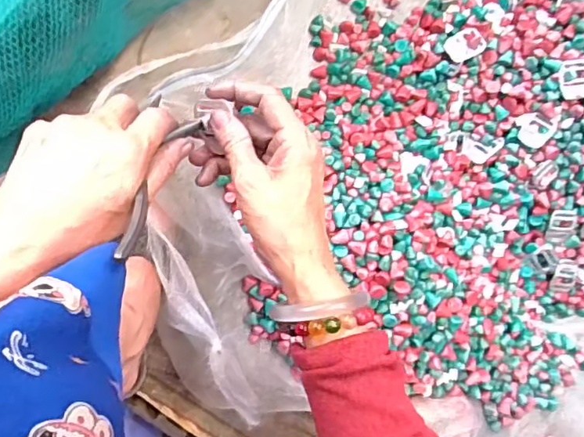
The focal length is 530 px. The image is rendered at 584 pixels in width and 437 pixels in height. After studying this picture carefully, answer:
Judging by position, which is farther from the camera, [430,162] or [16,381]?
[430,162]

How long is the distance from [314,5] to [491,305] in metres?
0.36

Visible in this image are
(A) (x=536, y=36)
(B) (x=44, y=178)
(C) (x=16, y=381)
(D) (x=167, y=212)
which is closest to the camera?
(C) (x=16, y=381)

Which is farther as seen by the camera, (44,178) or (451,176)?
(451,176)

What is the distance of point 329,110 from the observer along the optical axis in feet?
1.80

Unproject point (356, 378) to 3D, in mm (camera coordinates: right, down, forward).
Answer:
(37, 92, 311)

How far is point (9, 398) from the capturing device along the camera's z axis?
166 millimetres

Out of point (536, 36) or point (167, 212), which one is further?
point (536, 36)

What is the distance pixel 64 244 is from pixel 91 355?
0.204 feet

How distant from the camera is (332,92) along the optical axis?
1.817 feet

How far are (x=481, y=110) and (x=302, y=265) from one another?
0.35 meters

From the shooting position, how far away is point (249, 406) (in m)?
0.39

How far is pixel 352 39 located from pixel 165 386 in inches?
15.90

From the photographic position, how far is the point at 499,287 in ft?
1.86

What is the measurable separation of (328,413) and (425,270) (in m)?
0.24

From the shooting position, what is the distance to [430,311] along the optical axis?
52.1cm

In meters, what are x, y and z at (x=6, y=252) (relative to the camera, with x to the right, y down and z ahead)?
(-0.145, 0.017, 0.267)

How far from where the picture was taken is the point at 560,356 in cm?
61.8

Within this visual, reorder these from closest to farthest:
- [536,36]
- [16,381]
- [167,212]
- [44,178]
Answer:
[16,381]
[44,178]
[167,212]
[536,36]

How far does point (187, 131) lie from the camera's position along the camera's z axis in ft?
1.14

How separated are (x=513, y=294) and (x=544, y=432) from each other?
0.17m

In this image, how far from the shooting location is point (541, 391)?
1.997ft

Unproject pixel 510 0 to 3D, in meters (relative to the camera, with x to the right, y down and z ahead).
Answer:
(0.232, -0.232, 0.570)
